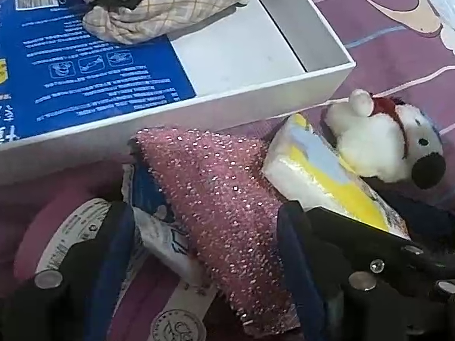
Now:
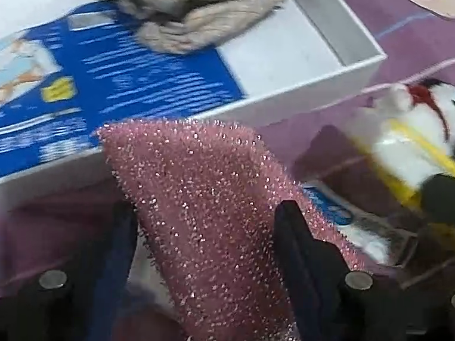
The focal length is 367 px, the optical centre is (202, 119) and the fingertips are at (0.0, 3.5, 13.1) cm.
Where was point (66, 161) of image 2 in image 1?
out of view
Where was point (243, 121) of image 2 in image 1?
[191, 122]
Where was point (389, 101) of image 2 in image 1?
[348, 104]
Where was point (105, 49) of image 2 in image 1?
[48, 33]
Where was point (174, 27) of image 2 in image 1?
[124, 13]
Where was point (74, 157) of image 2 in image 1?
out of view
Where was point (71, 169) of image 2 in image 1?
out of view
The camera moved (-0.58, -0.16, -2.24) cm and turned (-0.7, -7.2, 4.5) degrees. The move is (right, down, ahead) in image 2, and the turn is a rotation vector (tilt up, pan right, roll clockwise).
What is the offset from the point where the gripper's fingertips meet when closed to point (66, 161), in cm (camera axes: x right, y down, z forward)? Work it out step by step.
Same point in image 1: out of view, so can't triangulate
Depth: about 15.3 cm
Right of the camera: about -6.0 cm
Down from the camera: about 1.8 cm
From the fingertips = (right, down, depth) - fingertips = (-6.0, 1.8, 15.3) - (0.0, 3.5, 13.1) = (-6.0, -1.7, 2.2) cm
Would closing now pinch that exact spot? no
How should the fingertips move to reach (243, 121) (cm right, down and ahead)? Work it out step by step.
Same point in image 1: (191, 122)
Lens distortion: small
Without the rotation = (191, 122) rotated by (0.7, 7.2, -4.5) degrees = (237, 117)
Parallax in x = 237 - 243 = -6 px, too small to triangulate
Depth: about 18.9 cm
Right of the camera = (x - centre x) * depth / focal length = (243 - 202) * 18.9 / 367 = 2.1 cm
Down from the camera = (y - centre y) * depth / focal length = (121 - 119) * 18.9 / 367 = 0.1 cm
From the fingertips = (right, down, depth) - fingertips = (2.1, 0.1, 18.9) - (0.0, 3.5, 13.1) = (2.1, -3.4, 5.8) cm
Would closing now pinch that exact spot? no
